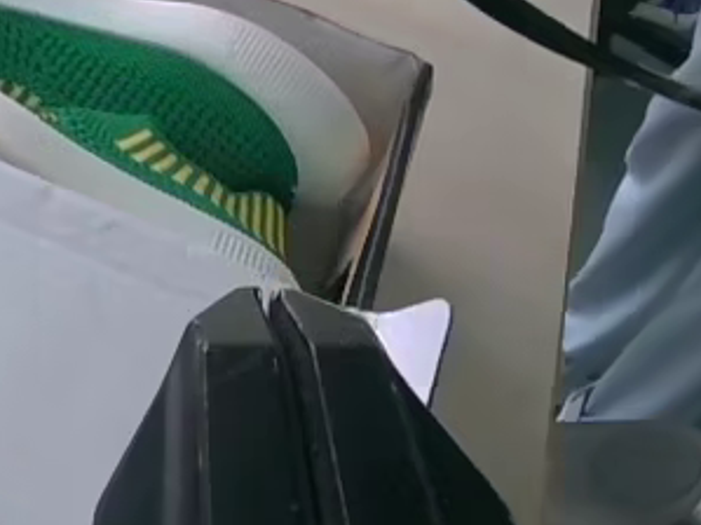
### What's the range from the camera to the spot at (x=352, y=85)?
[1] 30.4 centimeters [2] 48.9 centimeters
1

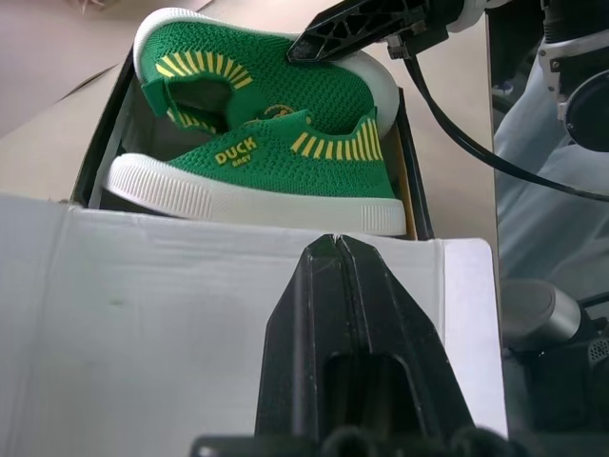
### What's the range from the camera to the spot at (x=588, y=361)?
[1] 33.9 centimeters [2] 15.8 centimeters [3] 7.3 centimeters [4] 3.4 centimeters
1

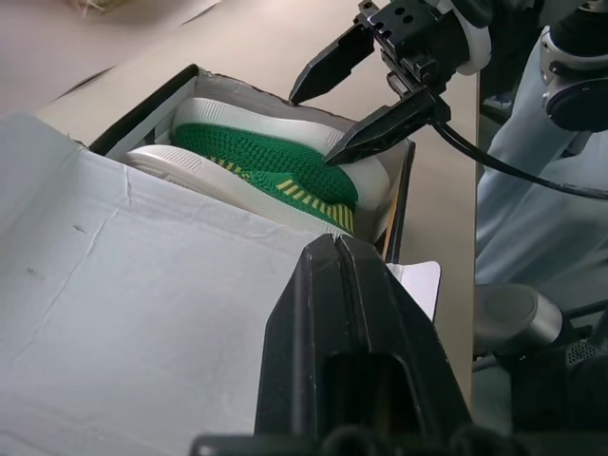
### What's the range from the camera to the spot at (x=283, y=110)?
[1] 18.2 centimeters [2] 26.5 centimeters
2

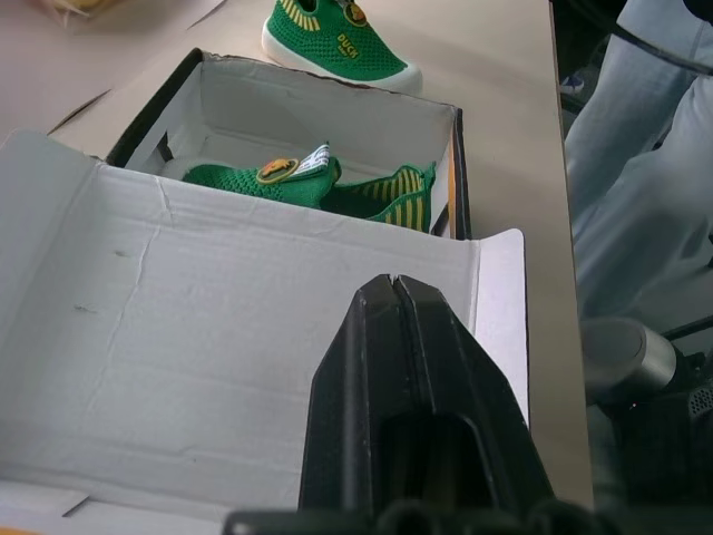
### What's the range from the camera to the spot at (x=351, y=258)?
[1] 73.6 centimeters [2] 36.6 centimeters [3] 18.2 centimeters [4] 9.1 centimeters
3

